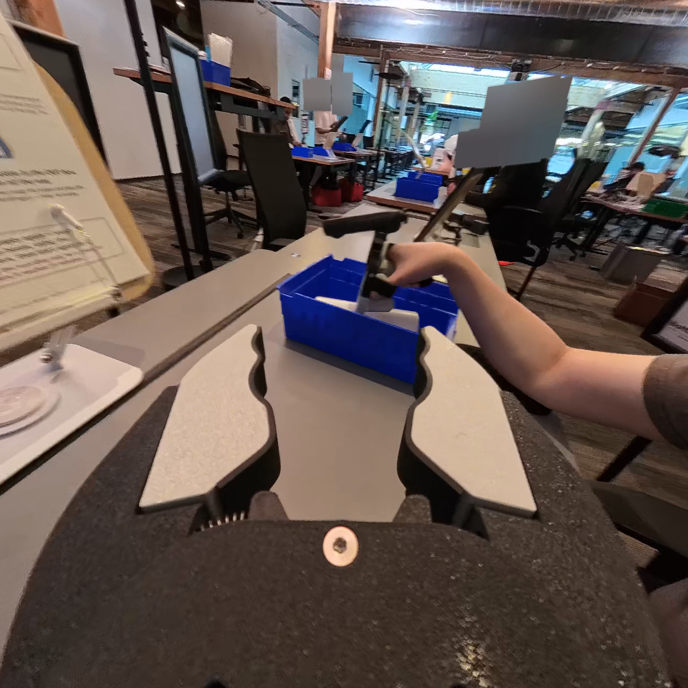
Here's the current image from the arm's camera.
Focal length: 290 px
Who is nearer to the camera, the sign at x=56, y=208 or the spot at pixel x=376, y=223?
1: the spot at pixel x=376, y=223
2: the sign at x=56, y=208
2
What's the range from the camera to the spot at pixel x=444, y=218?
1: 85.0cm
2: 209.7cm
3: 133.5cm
1
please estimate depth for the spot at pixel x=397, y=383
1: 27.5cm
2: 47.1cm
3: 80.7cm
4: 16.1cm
2
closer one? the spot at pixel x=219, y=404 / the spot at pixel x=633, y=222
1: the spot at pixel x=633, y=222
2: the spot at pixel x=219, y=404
2
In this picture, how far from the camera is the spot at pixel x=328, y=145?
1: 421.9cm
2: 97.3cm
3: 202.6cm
1
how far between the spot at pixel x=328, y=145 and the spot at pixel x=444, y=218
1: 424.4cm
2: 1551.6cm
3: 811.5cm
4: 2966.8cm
1
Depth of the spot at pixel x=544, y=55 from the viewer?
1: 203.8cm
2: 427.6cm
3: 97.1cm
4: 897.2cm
2
